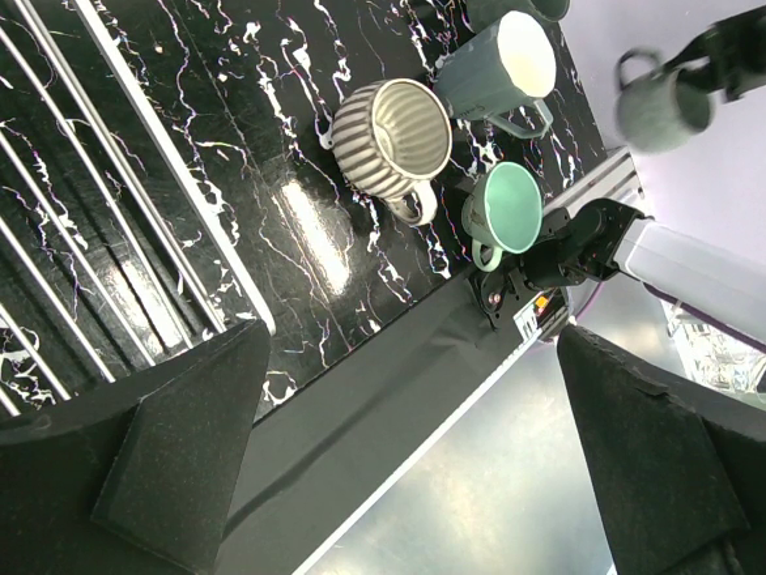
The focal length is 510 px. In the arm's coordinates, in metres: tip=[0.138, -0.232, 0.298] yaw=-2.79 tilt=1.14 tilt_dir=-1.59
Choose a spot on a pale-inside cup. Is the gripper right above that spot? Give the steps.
Pale-inside cup: at (527, 52)
Spot straight below the gripper: (173, 333)
Error right in the image ≈ 0.267 m
Error up in the image ≈ 0.269 m
Image right, in the arm's axes = (cos(yaw), sin(yaw)) = (cos(-2.79), sin(-2.79)) = (-0.939, -0.344)
Image up, in the arm's axes = (-sin(yaw), cos(yaw)) = (0.344, -0.939)
Move = error right × image right + error up × image up = 0.267 × (-0.939, -0.344) + 0.269 × (0.344, -0.939) = (-0.158, -0.344) m
Target = tip + move = (0.138, -0.232) + (-0.158, -0.344) = (-0.020, -0.576) m
Length of the move = √((-0.158)² + (-0.344)²) = 0.379 m
Lined up (within 0.02 m)? 0.379 ≥ 0.02, so no
